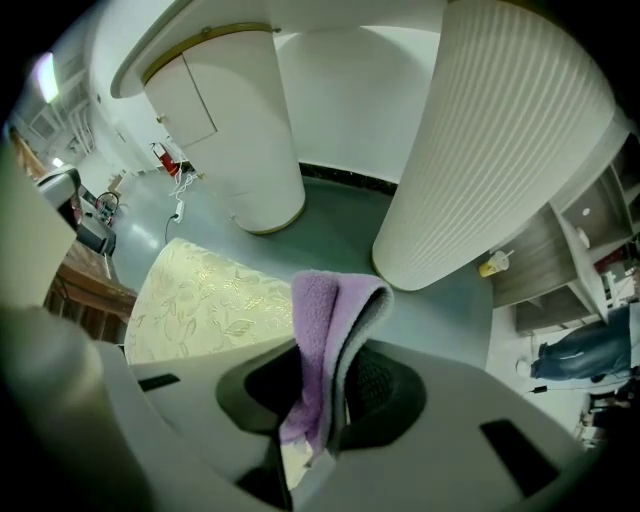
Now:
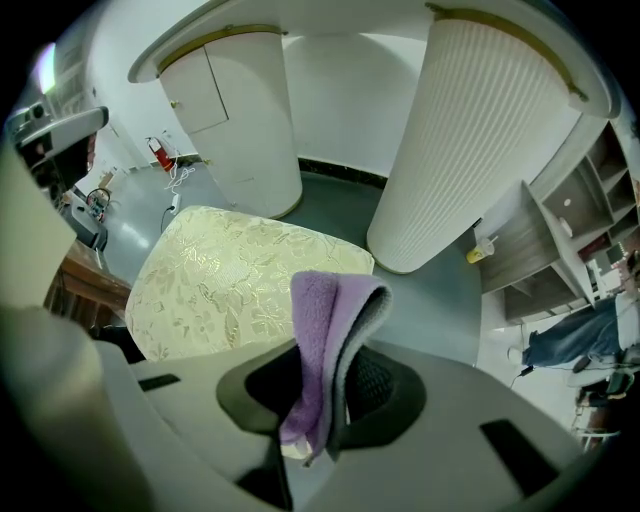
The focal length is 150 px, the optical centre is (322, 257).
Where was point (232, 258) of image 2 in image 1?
[208, 320]
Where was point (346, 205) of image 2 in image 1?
[351, 214]
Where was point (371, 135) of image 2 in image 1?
[377, 137]
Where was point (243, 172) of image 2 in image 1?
[239, 185]
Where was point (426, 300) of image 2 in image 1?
[434, 318]
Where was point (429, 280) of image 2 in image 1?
[439, 297]
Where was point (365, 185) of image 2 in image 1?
[372, 191]
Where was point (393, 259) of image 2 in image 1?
[401, 275]
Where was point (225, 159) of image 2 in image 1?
[218, 173]
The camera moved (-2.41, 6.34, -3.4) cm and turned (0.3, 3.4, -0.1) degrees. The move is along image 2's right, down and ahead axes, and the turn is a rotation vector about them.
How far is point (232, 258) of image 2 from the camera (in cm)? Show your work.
Same point in image 1: (208, 320)
Lens distortion: too large to triangulate
Depth ≈ 15.2 cm
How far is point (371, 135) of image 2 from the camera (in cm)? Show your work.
Same point in image 1: (377, 137)
Lens distortion: too large to triangulate
Depth ≈ 57.7 cm
